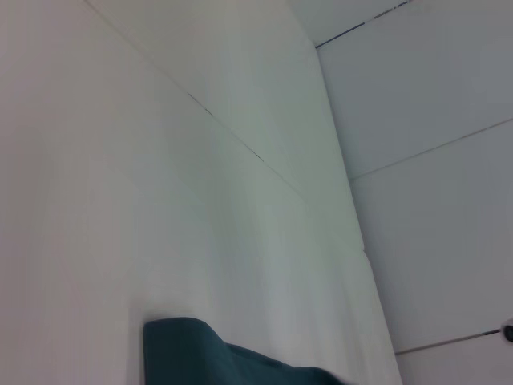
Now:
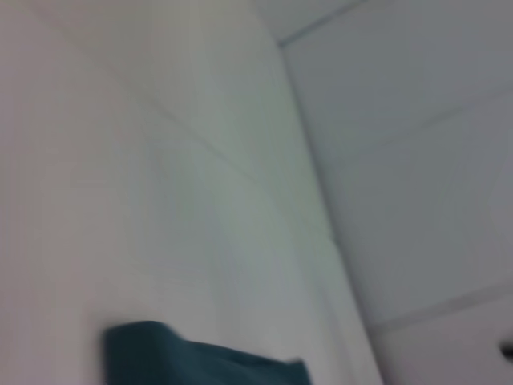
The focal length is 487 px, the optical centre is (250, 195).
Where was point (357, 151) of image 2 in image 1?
[415, 176]
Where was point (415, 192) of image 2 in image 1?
[472, 225]
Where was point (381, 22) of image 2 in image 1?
[456, 47]
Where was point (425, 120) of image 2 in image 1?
[491, 153]
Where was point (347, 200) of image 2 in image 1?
[398, 225]
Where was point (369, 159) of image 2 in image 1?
[426, 185]
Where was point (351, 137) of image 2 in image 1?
[410, 161]
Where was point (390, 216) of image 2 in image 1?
[442, 247]
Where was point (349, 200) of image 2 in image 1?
[400, 224]
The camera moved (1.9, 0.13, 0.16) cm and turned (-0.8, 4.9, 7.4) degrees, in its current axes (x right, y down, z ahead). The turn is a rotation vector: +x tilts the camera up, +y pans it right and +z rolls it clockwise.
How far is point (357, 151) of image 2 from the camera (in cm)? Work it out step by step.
Same point in image 1: (415, 176)
Lens distortion: small
Without the rotation = (415, 176) rotated by (0.8, -4.9, -7.4) degrees = (366, 152)
Disparity in x = 366 − 357 = 9 px, too small to triangulate
Depth ≈ 106.7 cm
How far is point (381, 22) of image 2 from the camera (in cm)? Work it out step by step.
Same point in image 1: (456, 47)
Lens distortion: small
Without the rotation = (456, 47) rotated by (0.8, -4.9, -7.4) degrees = (389, 22)
Disparity in x = 389 − 381 = 8 px, too small to triangulate
Depth ≈ 112.4 cm
